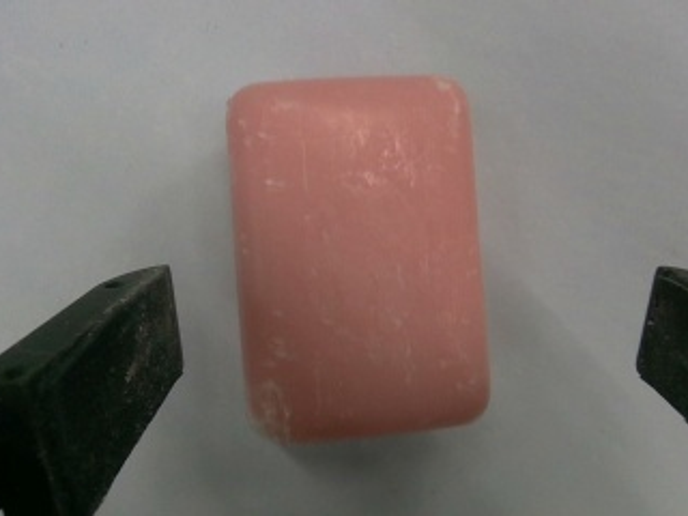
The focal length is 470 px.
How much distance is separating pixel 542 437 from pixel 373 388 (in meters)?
0.061

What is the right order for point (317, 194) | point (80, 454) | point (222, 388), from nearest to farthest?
point (80, 454) → point (317, 194) → point (222, 388)

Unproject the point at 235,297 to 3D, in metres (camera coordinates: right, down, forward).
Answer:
(-0.028, 0.010, 0.122)

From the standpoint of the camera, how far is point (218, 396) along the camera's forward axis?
12.1cm

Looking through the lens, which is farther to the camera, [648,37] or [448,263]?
[648,37]

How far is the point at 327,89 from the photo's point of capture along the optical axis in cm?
9.5

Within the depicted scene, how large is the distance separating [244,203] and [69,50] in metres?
0.071

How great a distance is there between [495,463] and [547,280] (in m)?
0.051

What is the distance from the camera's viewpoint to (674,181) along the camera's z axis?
125 mm

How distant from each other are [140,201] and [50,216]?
0.022 meters

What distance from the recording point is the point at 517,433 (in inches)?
4.83

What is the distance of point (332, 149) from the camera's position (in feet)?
0.304

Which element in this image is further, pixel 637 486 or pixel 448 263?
pixel 637 486

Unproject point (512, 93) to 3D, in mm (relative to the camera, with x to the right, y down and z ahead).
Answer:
(46, -45, 124)

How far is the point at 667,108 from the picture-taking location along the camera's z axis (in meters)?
0.125

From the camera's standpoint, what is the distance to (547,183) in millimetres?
124

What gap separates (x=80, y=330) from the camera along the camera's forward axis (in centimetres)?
6.7

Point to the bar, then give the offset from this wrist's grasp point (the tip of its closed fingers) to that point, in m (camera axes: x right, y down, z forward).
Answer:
[357, 252], offset (-0.013, -0.007, -0.019)
